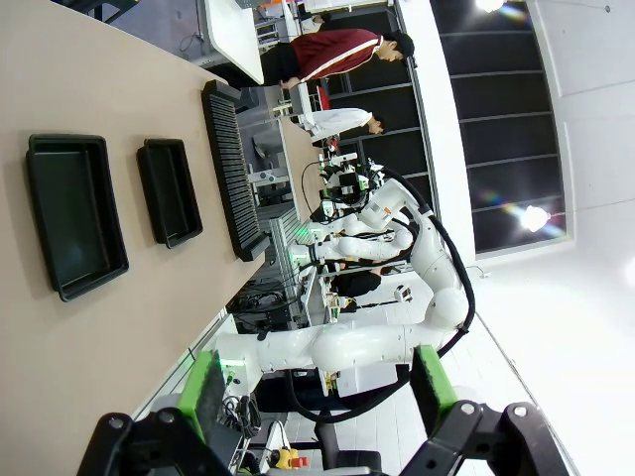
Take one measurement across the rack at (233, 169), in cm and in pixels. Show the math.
Actual size ≈ 49.2 cm
Opposite edges: (214, 81), (252, 259)
Size in pixels = √((252 - 214)² + (259 - 81)²) = 182 px
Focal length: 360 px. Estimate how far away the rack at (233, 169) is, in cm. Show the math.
Depth = focal length × actual size / size in pixels = 360 × 49.2 / 182 = 97.3 cm
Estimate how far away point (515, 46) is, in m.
4.260
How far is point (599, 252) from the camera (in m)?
3.888
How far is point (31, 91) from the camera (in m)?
0.333
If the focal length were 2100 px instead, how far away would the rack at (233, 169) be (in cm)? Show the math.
Depth = focal length × actual size / size in pixels = 2100 × 49.2 / 182 = 567.7 cm
